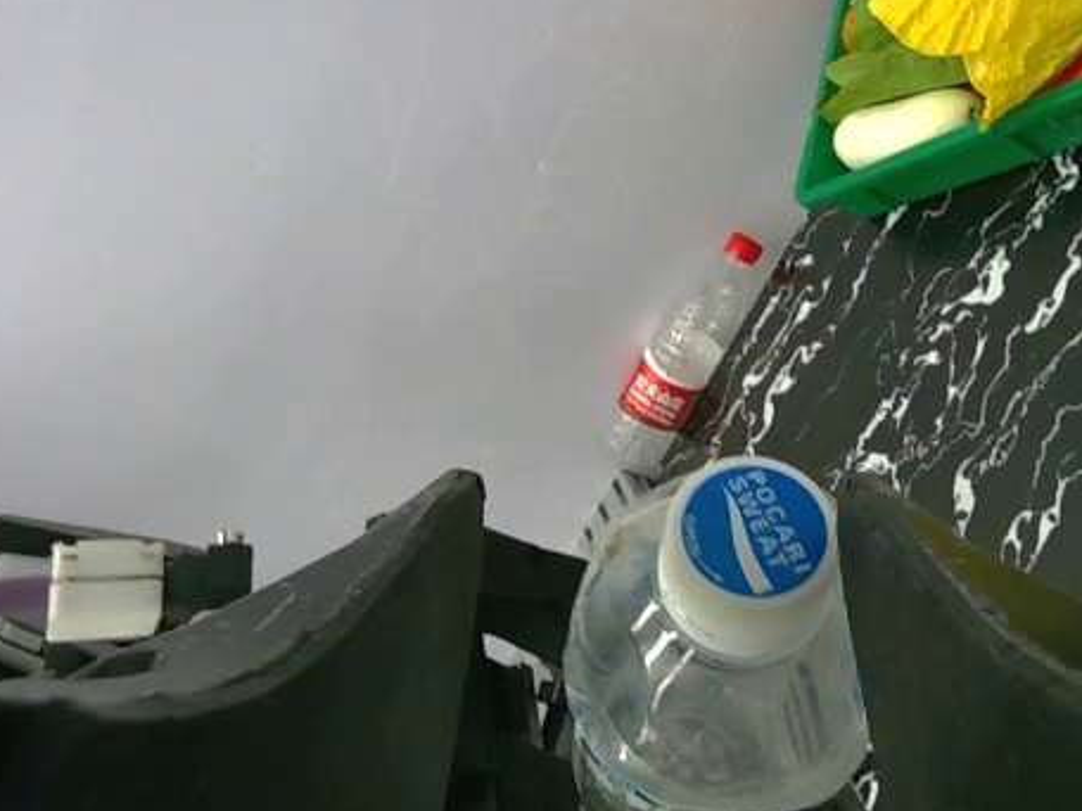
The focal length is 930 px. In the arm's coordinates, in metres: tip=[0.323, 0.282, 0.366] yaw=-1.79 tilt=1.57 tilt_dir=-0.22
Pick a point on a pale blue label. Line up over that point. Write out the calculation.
Pale blue label: at (753, 520)
Going straight down, the gripper lands at: (717, 516)
Offset right in the picture ~ 0.001 m
Offset up in the picture ~ 0.000 m
Picture right, in the arm's axes = (cos(yaw), sin(yaw)) = (cos(-1.79), sin(-1.79)) = (-0.217, -0.976)
Picture up, in the arm's axes = (-sin(yaw), cos(yaw)) = (0.976, -0.217)
Move = offset right * picture right + offset up * picture up = 0.001 * (-0.217, -0.976) + 0.000 * (0.976, -0.217) = (0.000, -0.001) m
Goal = tip + move = (0.323, 0.282) + (0.000, -0.001) = (0.323, 0.281) m
Distance to move = sqrt(0.000**2 + (-0.001)**2) = 0.001 m
Already lined up (within 0.02 m)? 0.001 < 0.02, so yes
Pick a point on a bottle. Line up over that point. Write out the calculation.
Bottle: at (710, 662)
Going straight down, the gripper lands at: (717, 516)
Offset right in the picture ~ -0.020 m
Offset up in the picture ~ -0.015 m
Picture right, in the arm's axes = (cos(yaw), sin(yaw)) = (cos(-1.79), sin(-1.79)) = (-0.217, -0.976)
Picture up, in the arm's axes = (-sin(yaw), cos(yaw)) = (0.976, -0.217)
Move = offset right * picture right + offset up * picture up = -0.020 * (-0.217, -0.976) + (-0.015) * (0.976, -0.217) = (-0.010, 0.023) m
Goal = tip + move = (0.323, 0.282) + (-0.010, 0.023) = (0.313, 0.305) m
Distance to move = sqrt((-0.010)**2 + 0.023**2) = 0.025 m
Already lined up (within 0.02 m)? 0.025 >= 0.02, so no
